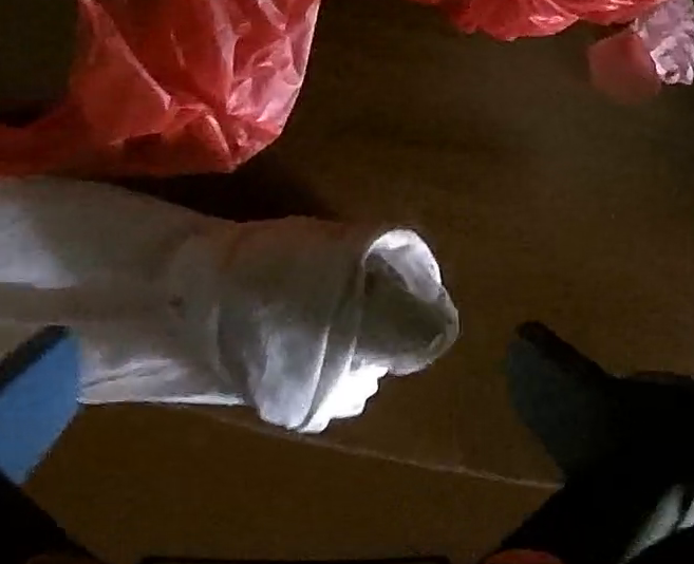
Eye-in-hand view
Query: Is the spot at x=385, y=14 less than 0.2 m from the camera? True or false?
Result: True.
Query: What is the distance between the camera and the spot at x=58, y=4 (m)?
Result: That's 0.141 m.
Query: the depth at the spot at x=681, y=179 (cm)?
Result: Around 15.7 cm.
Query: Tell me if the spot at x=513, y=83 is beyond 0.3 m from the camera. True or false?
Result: False.
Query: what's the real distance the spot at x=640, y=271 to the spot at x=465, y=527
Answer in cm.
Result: Best guess: 8.1 cm.
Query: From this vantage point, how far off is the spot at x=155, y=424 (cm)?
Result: 18.3 cm.
